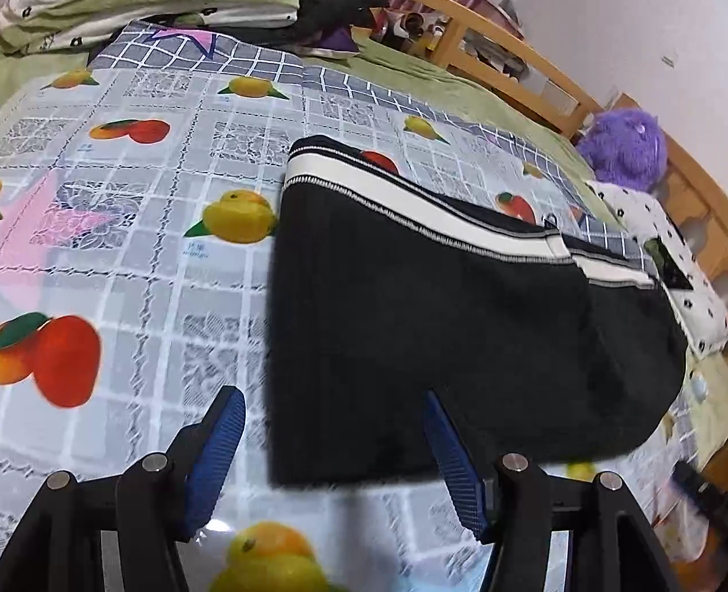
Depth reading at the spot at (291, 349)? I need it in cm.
17.1 centimeters.
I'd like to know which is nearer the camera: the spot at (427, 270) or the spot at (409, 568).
The spot at (409, 568).
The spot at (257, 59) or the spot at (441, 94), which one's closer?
The spot at (257, 59).
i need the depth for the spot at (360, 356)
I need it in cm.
18.1 centimeters.
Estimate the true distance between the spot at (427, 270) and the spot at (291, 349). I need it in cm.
11.6 centimeters.
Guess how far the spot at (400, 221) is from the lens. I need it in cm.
25.6 centimeters.
